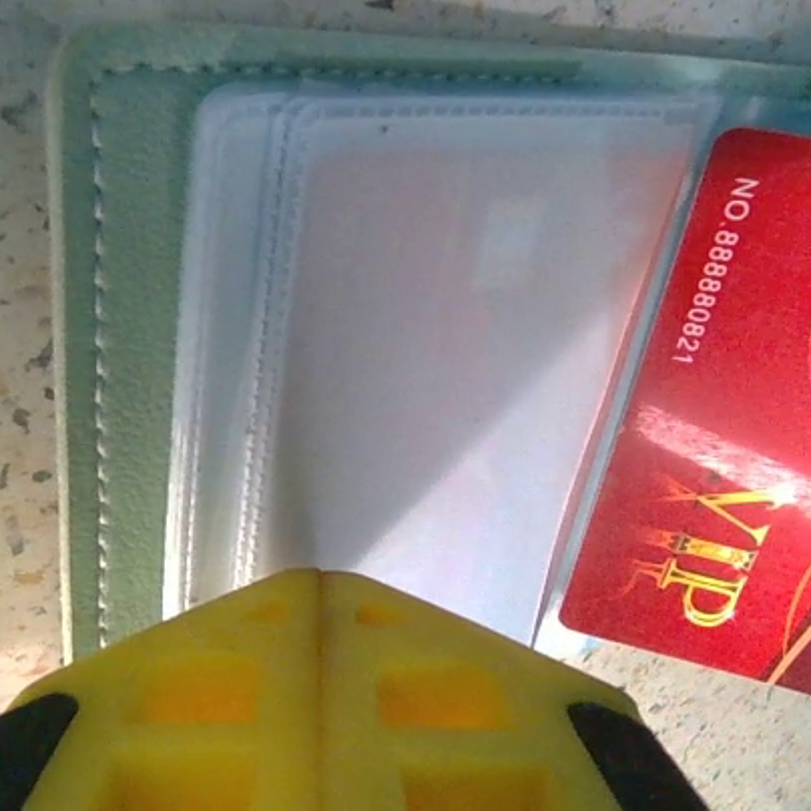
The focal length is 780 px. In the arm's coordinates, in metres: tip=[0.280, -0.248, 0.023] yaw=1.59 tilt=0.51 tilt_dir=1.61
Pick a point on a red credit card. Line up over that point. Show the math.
Red credit card: pixel (765, 541)
Going straight down, the gripper lands at: (293, 577)
Gap right in the image ≈ 0.068 m
Gap up in the image ≈ -0.007 m, after correcting for the viewing angle (in raw pixels, the point is above the landing spot)
Image right, in the arm's axes = (cos(yaw), sin(yaw)) = (cos(1.59), sin(1.59)) = (-0.019, 1.000)
Image up, in the arm's axes = (-sin(yaw), cos(yaw)) = (-1.000, -0.019)
Move = gap right × image right + gap up × image up = 0.068 × (-0.019, 1.000) + (-0.007) × (-1.000, -0.019) = (0.006, 0.068) m
Target = tip + move = (0.280, -0.248) + (0.006, 0.068) = (0.286, -0.180) m
Distance to move = √(0.006² + 0.068²) = 0.068 m
Lined up already (within 0.02 m)? 0.068 ≥ 0.02, so no
